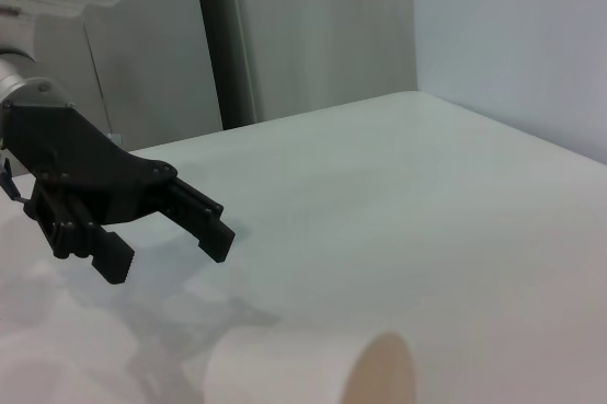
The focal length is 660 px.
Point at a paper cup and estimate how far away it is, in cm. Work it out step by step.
Location: (271, 376)
Edge pixels: (205, 376), (413, 376)
Size in the image = 413 - 205 = 208 px
Actual size: about 11.8 cm
Depth = focal length * actual size / size in the image = 660 * 11.8 / 208 = 37.4 cm
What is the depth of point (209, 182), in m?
0.653
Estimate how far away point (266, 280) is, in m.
0.473
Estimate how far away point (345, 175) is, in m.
0.632
